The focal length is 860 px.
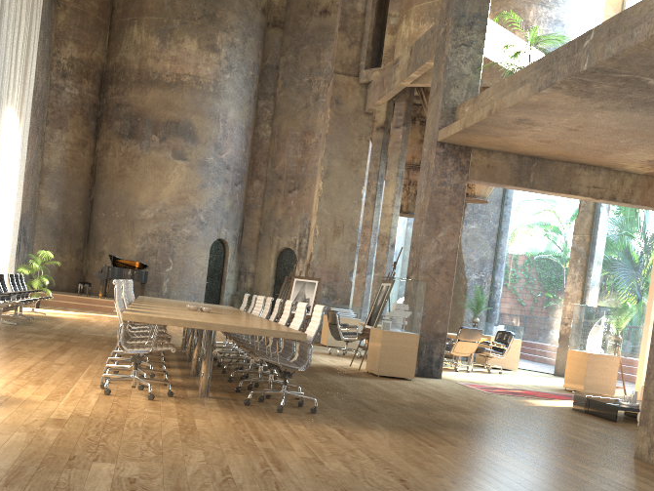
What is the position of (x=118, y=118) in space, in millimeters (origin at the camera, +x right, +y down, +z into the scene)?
(-6516, -3916, 27208)

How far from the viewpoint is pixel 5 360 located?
30.0ft

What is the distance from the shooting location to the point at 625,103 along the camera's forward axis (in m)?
10.7

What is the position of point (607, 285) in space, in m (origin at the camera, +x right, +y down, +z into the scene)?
(12.29, 1.78, 37.89)

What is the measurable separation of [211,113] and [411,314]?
2950 centimetres

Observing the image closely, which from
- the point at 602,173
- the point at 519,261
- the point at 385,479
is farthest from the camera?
the point at 519,261

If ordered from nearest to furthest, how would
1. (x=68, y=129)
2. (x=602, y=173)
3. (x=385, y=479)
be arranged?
(x=385, y=479)
(x=602, y=173)
(x=68, y=129)

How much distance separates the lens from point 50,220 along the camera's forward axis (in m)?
26.4

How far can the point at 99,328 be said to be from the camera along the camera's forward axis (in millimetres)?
16423

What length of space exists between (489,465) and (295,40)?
948 inches

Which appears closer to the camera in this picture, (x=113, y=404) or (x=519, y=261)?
(x=113, y=404)

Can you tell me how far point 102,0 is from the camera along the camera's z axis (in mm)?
27796

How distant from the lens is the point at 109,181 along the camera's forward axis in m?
27.1

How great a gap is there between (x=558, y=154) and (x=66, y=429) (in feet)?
34.4

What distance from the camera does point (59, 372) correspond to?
8713 mm

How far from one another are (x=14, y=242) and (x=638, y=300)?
24.9 metres

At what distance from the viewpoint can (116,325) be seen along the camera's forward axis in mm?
18047

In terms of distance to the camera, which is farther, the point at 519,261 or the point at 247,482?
the point at 519,261

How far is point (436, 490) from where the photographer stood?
5.13 meters

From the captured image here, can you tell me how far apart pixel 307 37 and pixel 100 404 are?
75.6 feet

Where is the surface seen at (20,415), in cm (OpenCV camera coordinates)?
(-218, 120, 594)

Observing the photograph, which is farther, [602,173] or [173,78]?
[173,78]

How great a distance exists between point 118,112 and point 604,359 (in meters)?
17.9
